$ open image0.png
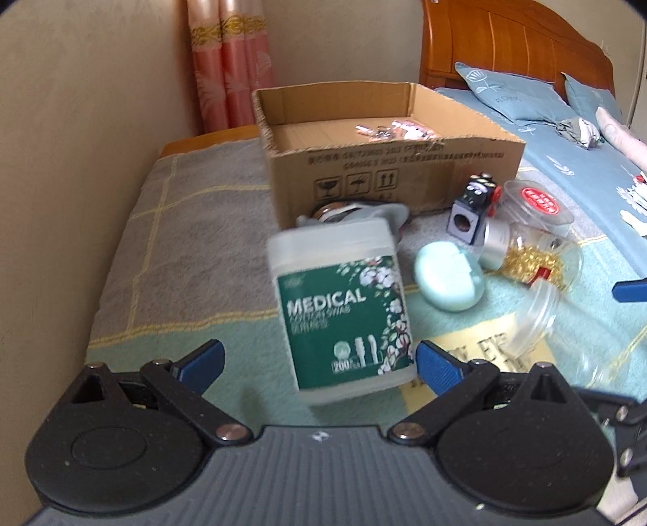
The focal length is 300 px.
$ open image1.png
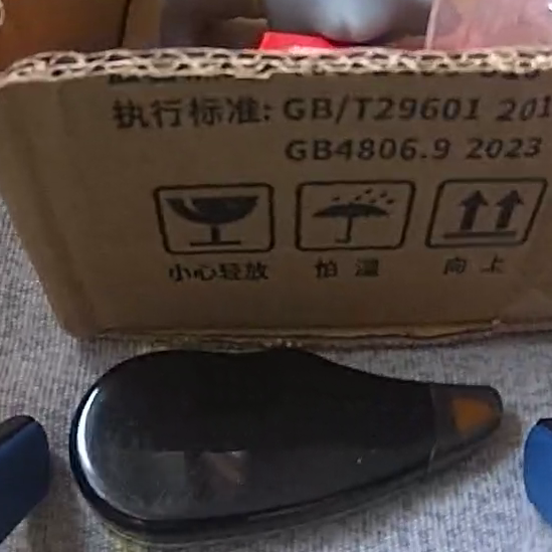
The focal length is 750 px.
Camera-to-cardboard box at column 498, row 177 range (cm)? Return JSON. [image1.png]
{"value_cm": 12.3}

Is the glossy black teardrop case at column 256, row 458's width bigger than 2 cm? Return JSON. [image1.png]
{"value": true}

